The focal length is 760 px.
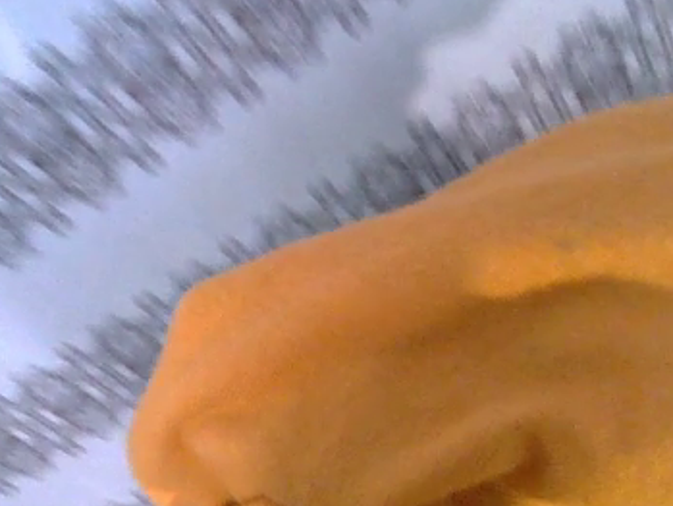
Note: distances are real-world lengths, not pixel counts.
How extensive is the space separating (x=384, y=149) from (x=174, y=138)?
0.347 feet

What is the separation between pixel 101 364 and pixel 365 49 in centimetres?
23.8

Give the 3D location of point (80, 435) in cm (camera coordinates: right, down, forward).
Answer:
(-16.5, 11.7, 48.0)

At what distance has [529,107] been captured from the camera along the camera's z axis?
395mm

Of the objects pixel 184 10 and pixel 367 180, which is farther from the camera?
pixel 367 180

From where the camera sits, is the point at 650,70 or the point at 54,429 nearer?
the point at 650,70

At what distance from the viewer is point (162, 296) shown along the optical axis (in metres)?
0.425

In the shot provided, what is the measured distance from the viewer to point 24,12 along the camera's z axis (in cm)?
32.3

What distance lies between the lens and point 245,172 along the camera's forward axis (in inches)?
15.29

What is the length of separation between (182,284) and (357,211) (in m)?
0.105

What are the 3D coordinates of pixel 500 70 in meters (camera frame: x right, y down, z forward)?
(0.081, -0.089, 0.379)

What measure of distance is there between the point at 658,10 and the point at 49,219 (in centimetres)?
31.8

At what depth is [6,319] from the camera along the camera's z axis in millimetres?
415

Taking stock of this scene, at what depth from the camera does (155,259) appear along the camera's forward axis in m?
0.410

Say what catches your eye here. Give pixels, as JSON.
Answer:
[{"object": "orange t-shirt", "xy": [585, 315]}]

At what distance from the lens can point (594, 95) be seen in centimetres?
39.8

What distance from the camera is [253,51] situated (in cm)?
35.1
